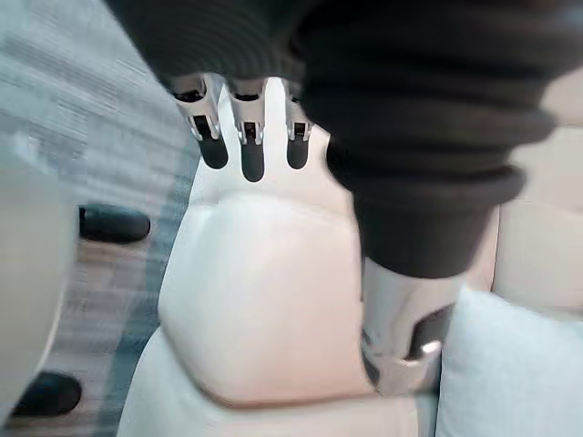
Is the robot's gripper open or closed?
The gripper is open, with its fingers spread apart.

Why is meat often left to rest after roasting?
Resting helps the meat keep its juices when it is cut.

Who's closer to the camera, the point at (396, 244) or the point at (97, 218)?
point at (396, 244)

Which has more distance from the camera: the point at (383, 201) or the spot seen at (515, 365)?
spot seen at (515, 365)

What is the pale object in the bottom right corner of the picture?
It looks like a pale cushion.

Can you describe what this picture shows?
A robotic hand with black and silver fingers is held open above a cream padded seat, with a pale cushion at the lower right and a grey floor to the left.

What is the distance between the camera and the point at (543, 289)? I need it in centimetres. Digits only.
55.3

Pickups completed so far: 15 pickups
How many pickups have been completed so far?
15 pickups

